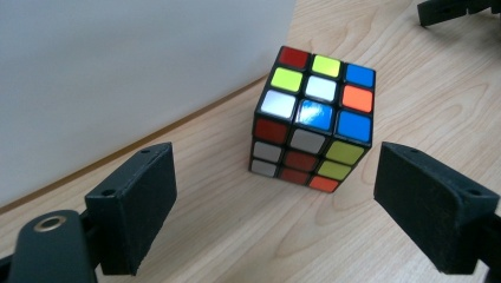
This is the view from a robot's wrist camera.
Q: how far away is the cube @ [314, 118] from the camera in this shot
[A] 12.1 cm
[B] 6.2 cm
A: [A] 12.1 cm
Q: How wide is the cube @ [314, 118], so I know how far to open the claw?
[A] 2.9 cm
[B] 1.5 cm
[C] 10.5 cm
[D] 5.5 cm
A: [D] 5.5 cm
